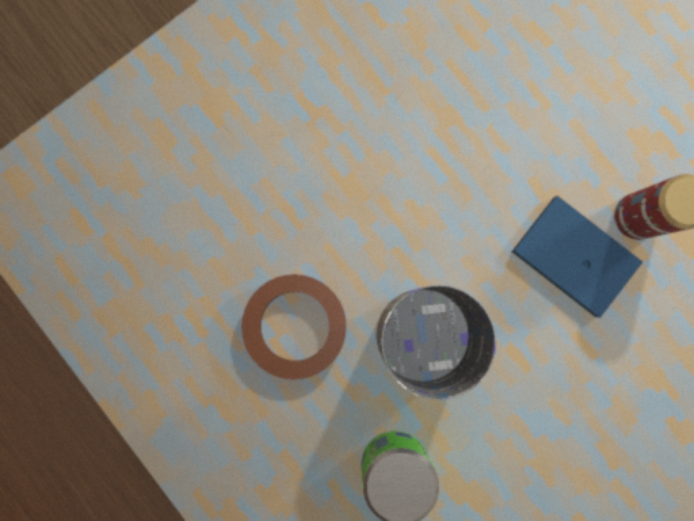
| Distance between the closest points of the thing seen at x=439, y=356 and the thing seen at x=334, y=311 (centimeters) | 3.3 |
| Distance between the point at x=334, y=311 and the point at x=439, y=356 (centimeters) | 12.9 |
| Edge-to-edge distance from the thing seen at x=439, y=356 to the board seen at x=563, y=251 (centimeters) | 8.5 |
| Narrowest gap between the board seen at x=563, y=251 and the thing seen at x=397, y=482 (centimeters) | 22.8 |
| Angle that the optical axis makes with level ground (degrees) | 87 |
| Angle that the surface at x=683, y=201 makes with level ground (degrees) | 0 |
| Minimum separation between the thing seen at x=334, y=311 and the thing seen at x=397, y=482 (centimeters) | 9.3 |
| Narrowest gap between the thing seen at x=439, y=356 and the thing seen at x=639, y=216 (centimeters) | 19.6 |
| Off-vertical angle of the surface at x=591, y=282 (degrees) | 90 |
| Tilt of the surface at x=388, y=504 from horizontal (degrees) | 0 |
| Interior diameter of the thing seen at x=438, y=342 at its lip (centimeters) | 10.2 |
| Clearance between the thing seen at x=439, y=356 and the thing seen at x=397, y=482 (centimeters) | 5.6 |
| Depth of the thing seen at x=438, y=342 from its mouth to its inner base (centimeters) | 15.4 |
